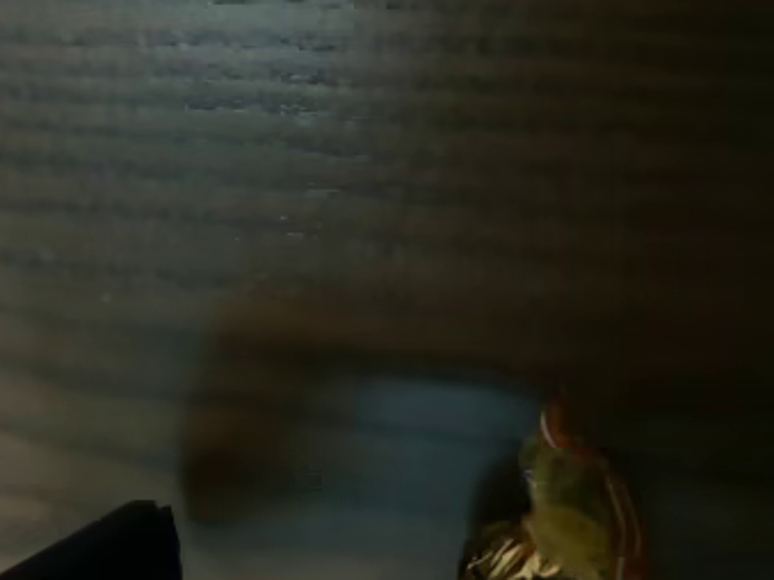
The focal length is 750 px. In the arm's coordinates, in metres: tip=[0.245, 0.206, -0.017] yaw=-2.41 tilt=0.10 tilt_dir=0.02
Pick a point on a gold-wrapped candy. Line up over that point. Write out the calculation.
Gold-wrapped candy: at (549, 565)
Going straight down, the gripper lands at: (498, 510)
Error right in the picture ≈ 0.008 m
Error up in the picture ≈ 0.005 m (measured parallel to the ground, though from here the point appears below the landing spot)
Picture right, in the arm's axes = (cos(yaw), sin(yaw)) = (cos(-2.41), sin(-2.41)) = (-0.744, -0.668)
Picture up, in the arm's axes = (-sin(yaw), cos(yaw)) = (0.668, -0.744)
Move = error right × picture right + error up × picture up = 0.008 × (-0.744, -0.668) + 0.005 × (0.668, -0.744) = (-0.003, -0.009) m
Target = tip + move = (0.245, 0.206) + (-0.003, -0.009) = (0.242, 0.197) m
Distance to move = √((-0.003)² + (-0.009)²) = 0.009 m
Lined up before moving (within 0.02 m)? 0.009 < 0.02, so yes
